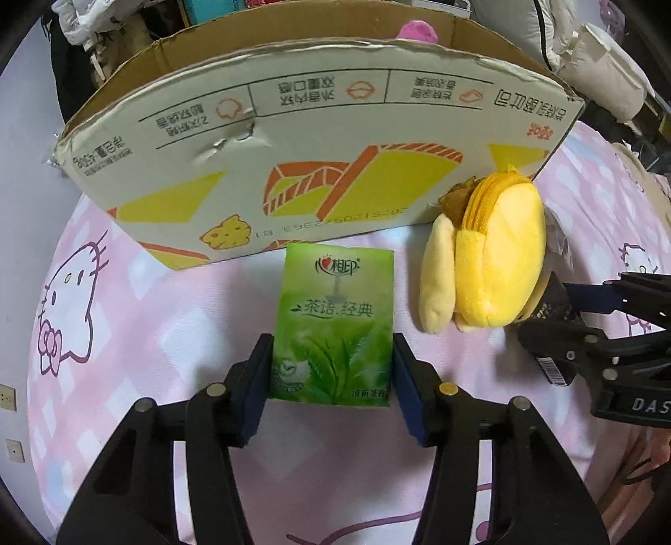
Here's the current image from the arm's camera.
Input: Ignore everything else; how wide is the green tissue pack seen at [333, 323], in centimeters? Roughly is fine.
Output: 5 cm
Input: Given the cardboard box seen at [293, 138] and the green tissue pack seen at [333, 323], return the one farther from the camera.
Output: the green tissue pack
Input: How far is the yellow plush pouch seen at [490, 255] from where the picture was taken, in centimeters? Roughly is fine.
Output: 9 cm
